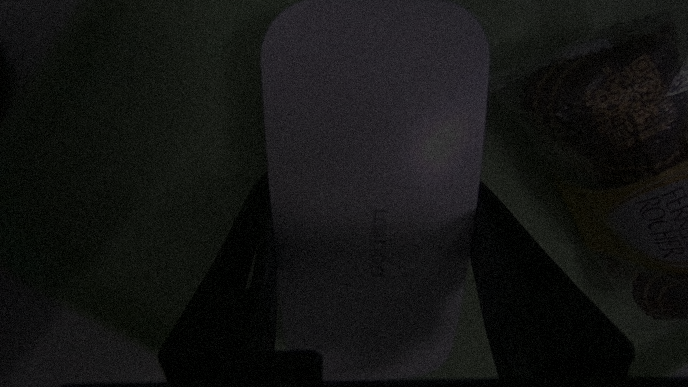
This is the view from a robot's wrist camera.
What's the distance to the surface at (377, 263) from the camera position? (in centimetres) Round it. Maybe 11 cm.
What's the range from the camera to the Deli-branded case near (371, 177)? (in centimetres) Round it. Around 10 cm.
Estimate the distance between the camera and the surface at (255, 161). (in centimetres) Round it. Maybe 12 cm.
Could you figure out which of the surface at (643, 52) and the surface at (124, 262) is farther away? The surface at (124, 262).
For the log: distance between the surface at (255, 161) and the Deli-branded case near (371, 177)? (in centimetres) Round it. approx 5 cm
